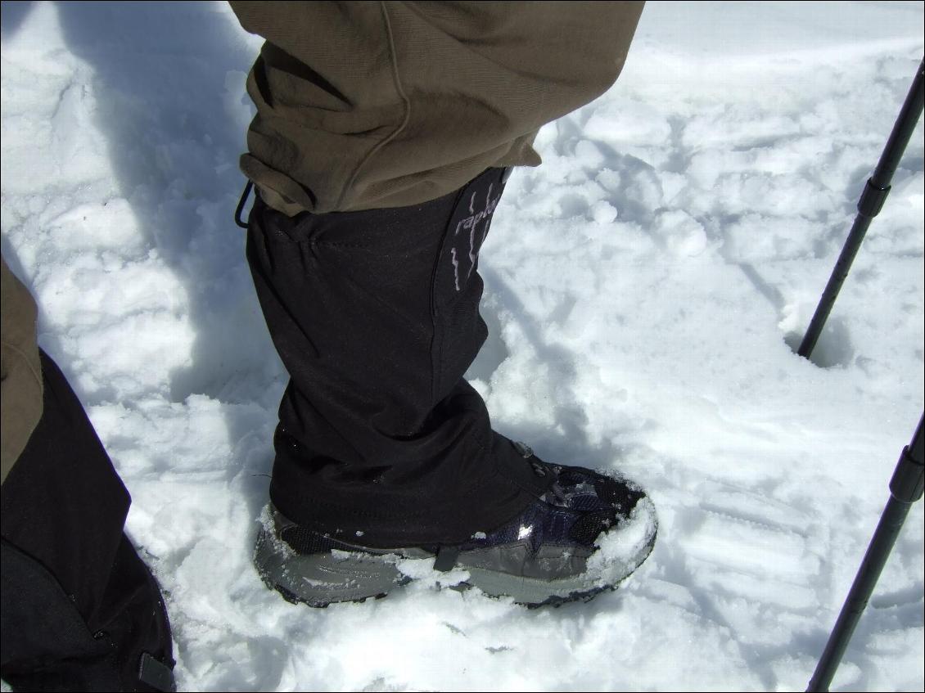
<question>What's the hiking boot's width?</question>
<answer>11.6 cm</answer>
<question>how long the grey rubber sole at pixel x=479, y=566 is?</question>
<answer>28.8 cm</answer>
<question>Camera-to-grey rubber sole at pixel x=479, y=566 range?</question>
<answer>85.4 cm</answer>
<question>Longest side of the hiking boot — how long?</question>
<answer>29.7 cm</answer>
